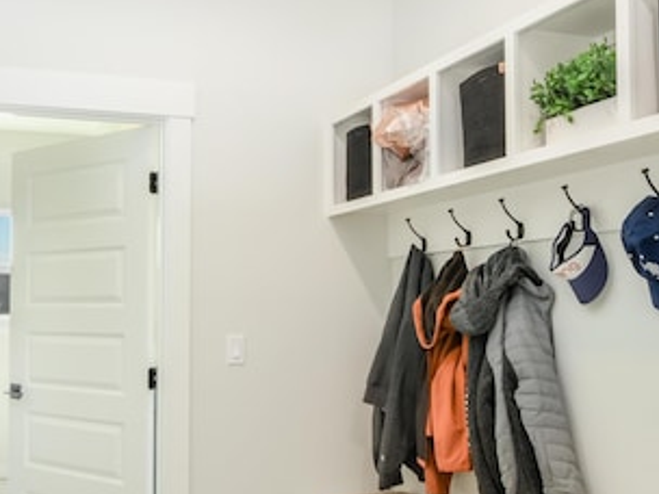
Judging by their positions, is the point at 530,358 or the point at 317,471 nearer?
the point at 530,358

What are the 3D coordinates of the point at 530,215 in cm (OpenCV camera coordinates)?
(62, -10, 262)

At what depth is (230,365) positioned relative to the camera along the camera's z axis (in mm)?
3131

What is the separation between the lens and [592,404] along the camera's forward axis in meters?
2.37

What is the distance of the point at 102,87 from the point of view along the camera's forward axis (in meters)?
2.97

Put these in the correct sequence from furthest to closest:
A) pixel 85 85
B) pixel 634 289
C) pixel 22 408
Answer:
1. pixel 22 408
2. pixel 85 85
3. pixel 634 289

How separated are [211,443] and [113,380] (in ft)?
1.58

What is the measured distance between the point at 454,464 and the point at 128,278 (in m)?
1.42

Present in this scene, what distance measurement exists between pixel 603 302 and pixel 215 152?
5.09ft

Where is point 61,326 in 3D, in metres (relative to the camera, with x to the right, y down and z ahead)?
(-1.15, 0.34, 3.39)

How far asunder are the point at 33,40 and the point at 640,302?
2223 mm

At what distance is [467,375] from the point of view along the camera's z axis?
2.60 meters

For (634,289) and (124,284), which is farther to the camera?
(124,284)

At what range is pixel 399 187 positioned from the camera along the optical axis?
2.87 m

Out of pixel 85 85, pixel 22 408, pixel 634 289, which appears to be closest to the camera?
pixel 634 289

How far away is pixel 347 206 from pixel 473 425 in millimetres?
1011

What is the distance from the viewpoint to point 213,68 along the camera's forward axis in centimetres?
319

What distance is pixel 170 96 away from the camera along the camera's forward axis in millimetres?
3074

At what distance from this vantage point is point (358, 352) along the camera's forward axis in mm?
3358

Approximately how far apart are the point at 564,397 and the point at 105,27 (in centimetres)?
208

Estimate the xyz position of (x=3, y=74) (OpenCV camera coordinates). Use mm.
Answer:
(-1185, -627, 2836)

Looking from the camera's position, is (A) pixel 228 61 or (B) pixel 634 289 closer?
(B) pixel 634 289

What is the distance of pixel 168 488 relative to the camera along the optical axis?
3.00m
